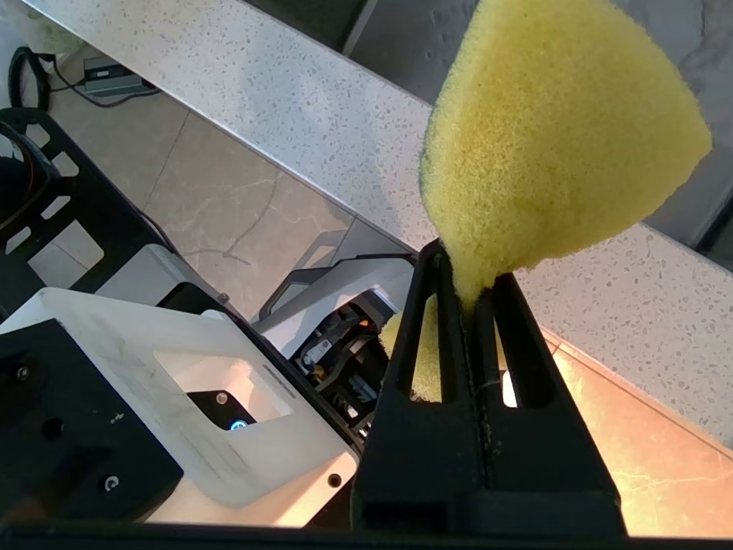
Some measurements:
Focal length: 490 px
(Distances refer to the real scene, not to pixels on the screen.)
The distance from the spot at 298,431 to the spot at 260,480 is 11.1 centimeters.
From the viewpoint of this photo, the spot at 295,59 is 40.7 centimeters away.
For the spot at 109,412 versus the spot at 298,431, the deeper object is the spot at 298,431.
